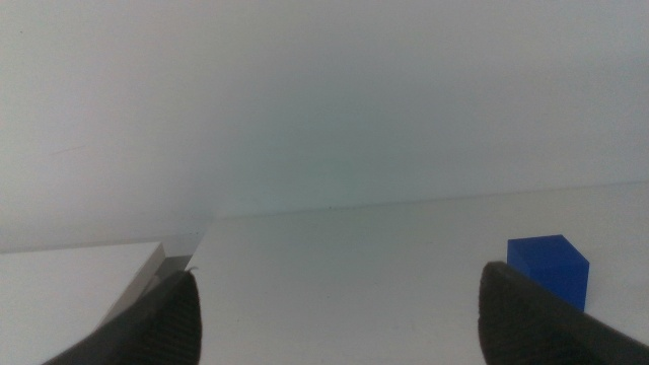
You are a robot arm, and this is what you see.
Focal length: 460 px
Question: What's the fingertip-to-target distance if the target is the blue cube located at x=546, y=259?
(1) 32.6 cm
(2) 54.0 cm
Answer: 1

